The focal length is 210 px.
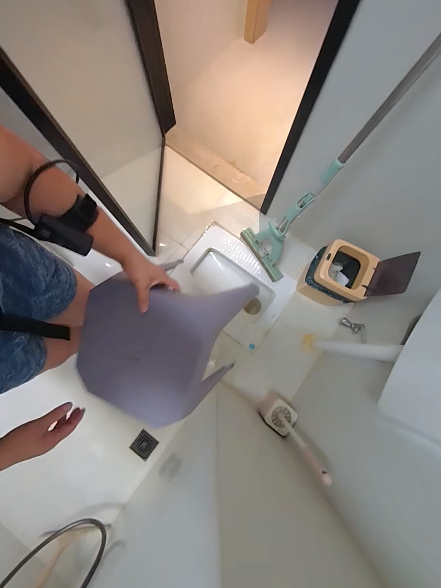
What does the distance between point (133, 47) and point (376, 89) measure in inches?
43.04

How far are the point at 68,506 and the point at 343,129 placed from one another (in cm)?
183.8

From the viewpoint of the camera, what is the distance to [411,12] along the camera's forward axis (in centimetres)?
44.5

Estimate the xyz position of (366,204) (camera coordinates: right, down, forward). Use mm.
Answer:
(628, -387, 917)

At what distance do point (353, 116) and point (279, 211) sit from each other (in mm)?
475

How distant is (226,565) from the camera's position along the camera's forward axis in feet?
2.13

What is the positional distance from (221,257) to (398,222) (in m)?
0.80

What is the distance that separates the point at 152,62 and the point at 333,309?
5.201 feet

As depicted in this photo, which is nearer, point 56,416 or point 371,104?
point 56,416

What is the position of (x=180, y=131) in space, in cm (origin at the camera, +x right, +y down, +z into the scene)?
(-23.5, -95.7, 126.8)

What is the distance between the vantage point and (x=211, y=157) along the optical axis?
4.322ft

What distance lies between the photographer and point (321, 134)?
77.4cm

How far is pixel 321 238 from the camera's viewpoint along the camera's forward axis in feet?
3.67

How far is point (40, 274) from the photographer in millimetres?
454

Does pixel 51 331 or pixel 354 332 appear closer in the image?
pixel 51 331

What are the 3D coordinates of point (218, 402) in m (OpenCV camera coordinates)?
(-0.008, 0.567, 1.128)

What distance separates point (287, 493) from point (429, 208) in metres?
1.23

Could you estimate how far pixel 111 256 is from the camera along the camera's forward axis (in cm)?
42.0

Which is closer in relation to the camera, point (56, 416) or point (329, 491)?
point (56, 416)

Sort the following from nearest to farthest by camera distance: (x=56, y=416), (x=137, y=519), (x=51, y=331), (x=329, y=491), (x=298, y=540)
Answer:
(x=56, y=416)
(x=51, y=331)
(x=329, y=491)
(x=298, y=540)
(x=137, y=519)

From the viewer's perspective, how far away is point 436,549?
0.42 metres

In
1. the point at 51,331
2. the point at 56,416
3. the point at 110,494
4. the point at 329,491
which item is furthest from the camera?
the point at 110,494

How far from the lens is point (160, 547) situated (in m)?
0.73
